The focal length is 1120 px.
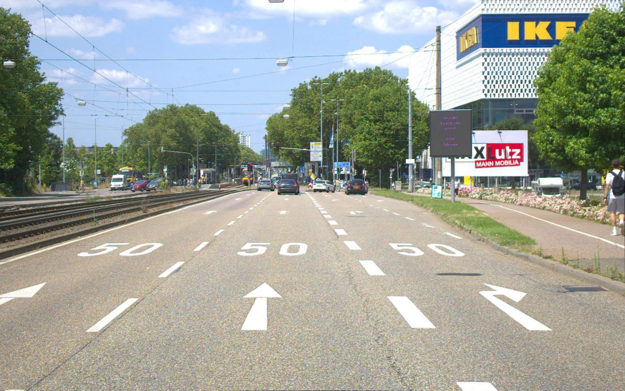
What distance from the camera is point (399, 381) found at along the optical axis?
8.72m

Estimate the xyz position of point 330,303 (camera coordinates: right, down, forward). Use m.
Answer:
(0.25, 1.40, 14.03)

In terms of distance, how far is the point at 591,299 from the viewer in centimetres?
1466

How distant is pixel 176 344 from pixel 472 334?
3034 millimetres

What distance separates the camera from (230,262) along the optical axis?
20317mm

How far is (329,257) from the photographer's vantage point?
2191 cm

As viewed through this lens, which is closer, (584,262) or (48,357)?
(48,357)

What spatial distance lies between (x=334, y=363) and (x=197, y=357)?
50.2 inches

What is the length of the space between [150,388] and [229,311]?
4.62 m

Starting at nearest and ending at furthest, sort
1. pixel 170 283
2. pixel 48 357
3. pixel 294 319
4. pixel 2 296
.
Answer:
pixel 48 357 < pixel 294 319 < pixel 2 296 < pixel 170 283

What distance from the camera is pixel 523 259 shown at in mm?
21510

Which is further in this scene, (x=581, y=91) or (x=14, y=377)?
(x=581, y=91)

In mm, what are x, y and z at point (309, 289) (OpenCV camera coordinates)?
(-21, 1362, 15629)

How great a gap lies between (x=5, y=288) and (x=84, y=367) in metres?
7.09

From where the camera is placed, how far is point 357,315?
502 inches

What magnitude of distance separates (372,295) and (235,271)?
4279 millimetres

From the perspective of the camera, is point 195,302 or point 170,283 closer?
point 195,302

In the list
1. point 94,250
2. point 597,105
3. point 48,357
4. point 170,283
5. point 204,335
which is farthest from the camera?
point 597,105

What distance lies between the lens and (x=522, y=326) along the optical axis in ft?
38.7

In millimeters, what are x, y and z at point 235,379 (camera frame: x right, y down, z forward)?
(-584, 1453, 8680)

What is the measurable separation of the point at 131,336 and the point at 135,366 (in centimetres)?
159

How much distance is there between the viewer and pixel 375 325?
12.0m

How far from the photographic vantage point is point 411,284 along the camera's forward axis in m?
16.5
